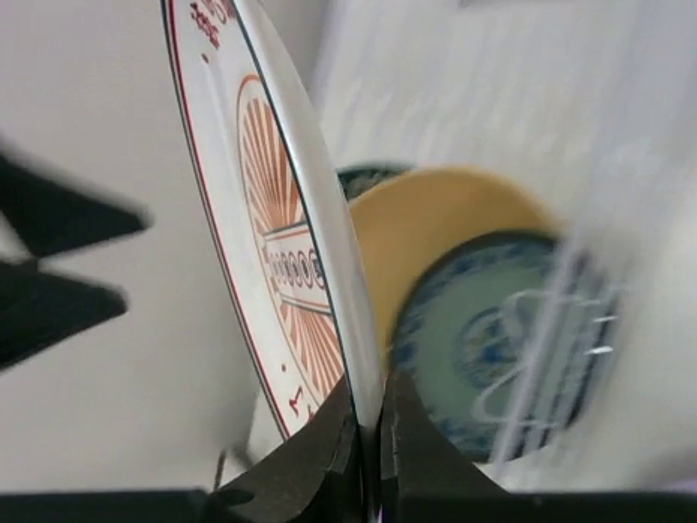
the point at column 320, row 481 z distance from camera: 78 mm.
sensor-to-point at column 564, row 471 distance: 385 mm.
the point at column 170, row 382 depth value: 834 mm.
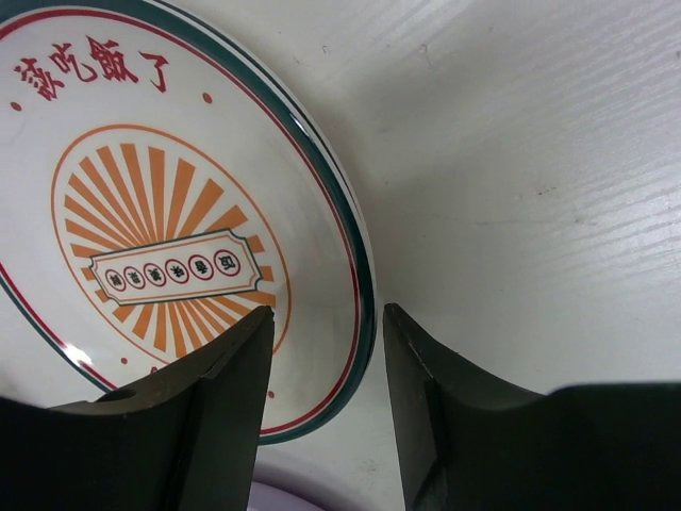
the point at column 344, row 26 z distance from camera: 116 mm.
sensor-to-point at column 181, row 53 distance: 111 mm.
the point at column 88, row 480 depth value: 49 mm.
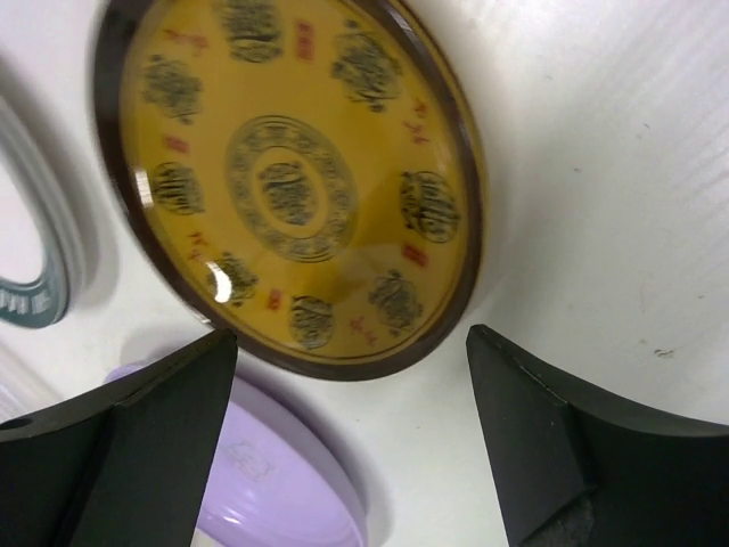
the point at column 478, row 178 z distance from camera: 123 mm.
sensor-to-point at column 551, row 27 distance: 111 mm.
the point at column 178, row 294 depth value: 198 mm.
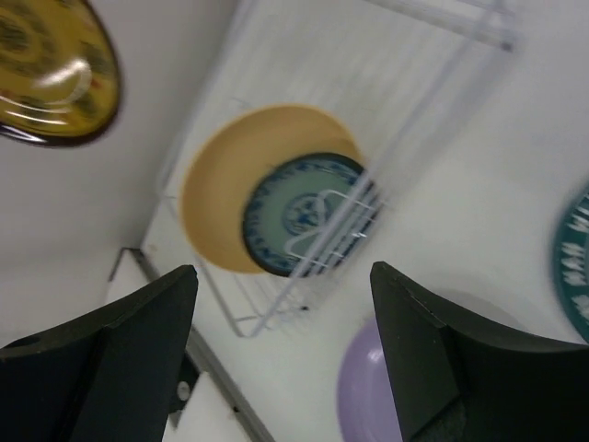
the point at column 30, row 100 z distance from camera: 256 mm.
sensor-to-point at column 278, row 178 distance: 338 mm.
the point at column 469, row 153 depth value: 360 mm.
